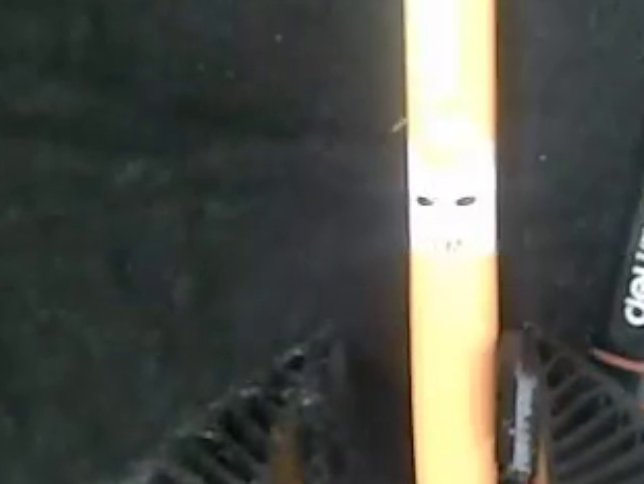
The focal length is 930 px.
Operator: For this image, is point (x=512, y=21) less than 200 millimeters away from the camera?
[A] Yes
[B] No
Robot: [A] Yes
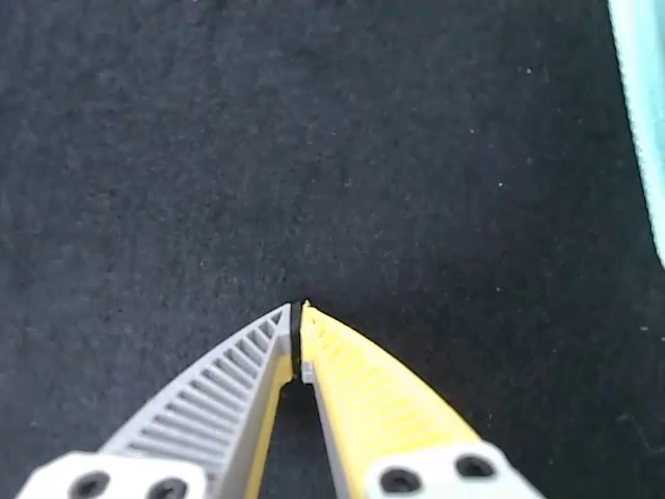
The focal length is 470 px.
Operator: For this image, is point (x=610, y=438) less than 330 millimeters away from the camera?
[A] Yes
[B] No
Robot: [A] Yes
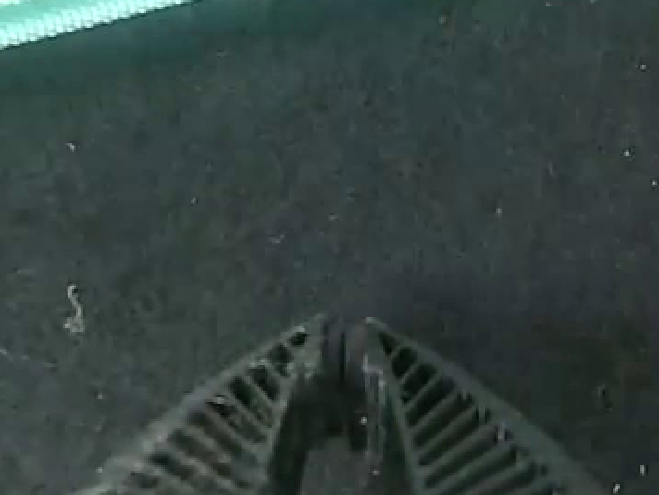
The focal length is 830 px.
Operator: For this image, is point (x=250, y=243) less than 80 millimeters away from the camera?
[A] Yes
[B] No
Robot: [B] No
